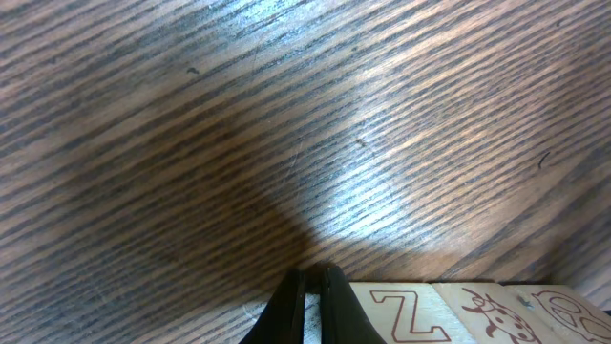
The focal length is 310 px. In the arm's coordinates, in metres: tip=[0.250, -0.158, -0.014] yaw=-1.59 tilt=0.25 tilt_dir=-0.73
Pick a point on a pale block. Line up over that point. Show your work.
Pale block: at (410, 315)
Where the gripper would land: (303, 281)
Error right in the picture ≈ 0.029 m
Error up in the picture ≈ -0.004 m
Picture right, in the arm's axes = (cos(yaw), sin(yaw)) = (cos(-1.59), sin(-1.59)) = (-0.019, -1.000)
Picture up, in the arm's axes = (-sin(yaw), cos(yaw)) = (1.000, -0.019)
Move = error right × picture right + error up × picture up = 0.029 × (-0.019, -1.000) + (-0.004) × (1.000, -0.019) = (-0.005, -0.029) m
Target = tip + move = (0.250, -0.158) + (-0.005, -0.029) = (0.245, -0.187) m
Length of the move = √((-0.005)² + (-0.029)²) = 0.029 m
Lined up to begin with (within 0.02 m)? 0.029 ≥ 0.02, so no
